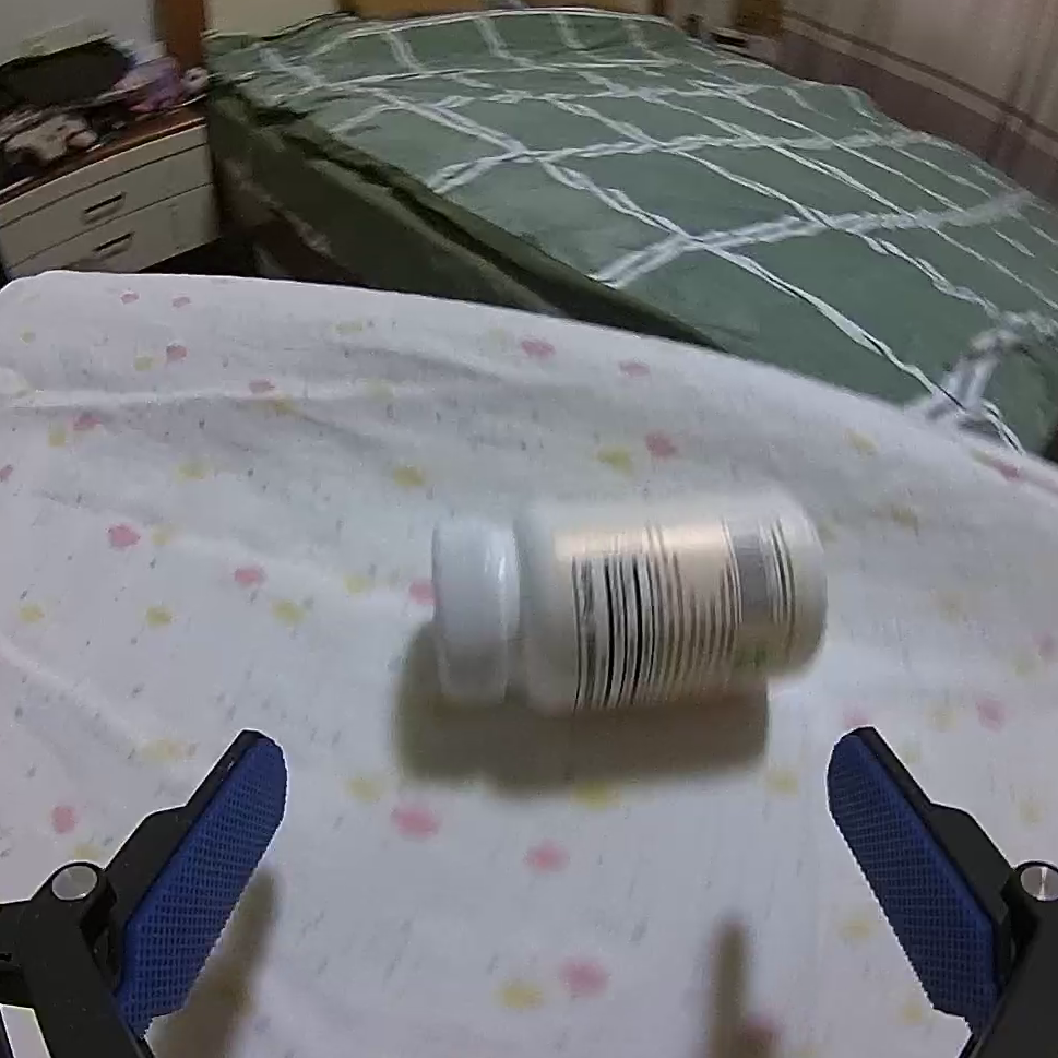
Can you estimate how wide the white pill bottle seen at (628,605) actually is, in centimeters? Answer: It measures about 4.5 cm.
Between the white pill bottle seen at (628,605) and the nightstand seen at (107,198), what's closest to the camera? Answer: Should be the white pill bottle.
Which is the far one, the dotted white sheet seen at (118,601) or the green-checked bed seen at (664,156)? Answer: The green-checked bed, by depth.
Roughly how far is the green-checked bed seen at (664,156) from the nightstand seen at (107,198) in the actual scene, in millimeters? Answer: Somewhere around 1312 mm.
